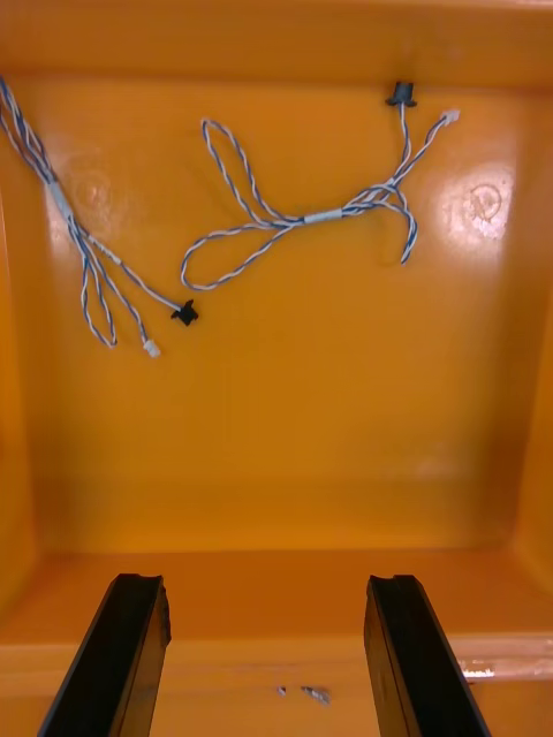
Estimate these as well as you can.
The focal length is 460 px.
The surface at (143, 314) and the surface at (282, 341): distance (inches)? 3.1in
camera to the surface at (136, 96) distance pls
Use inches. Somewhere near 8.8in.
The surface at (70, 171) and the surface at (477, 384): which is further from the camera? The surface at (477, 384) is the farther one.
